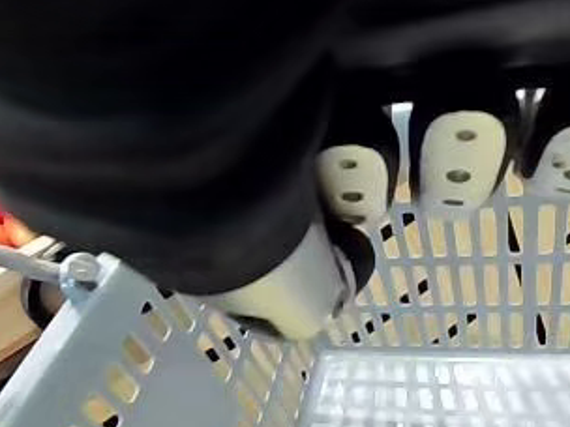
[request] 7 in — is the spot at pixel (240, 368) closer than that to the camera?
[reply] no
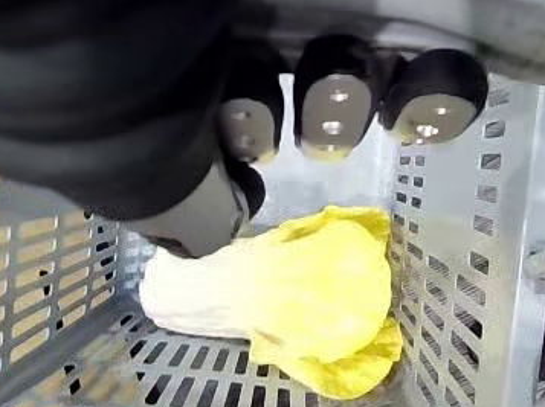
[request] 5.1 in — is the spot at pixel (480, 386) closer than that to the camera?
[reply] no
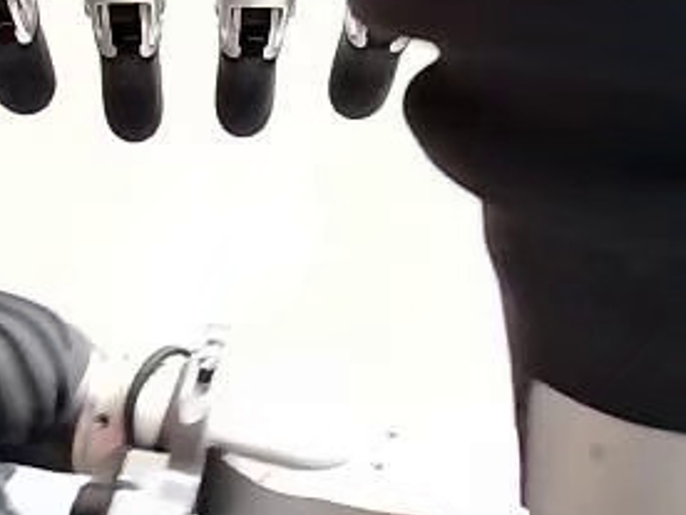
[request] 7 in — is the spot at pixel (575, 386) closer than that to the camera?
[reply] yes
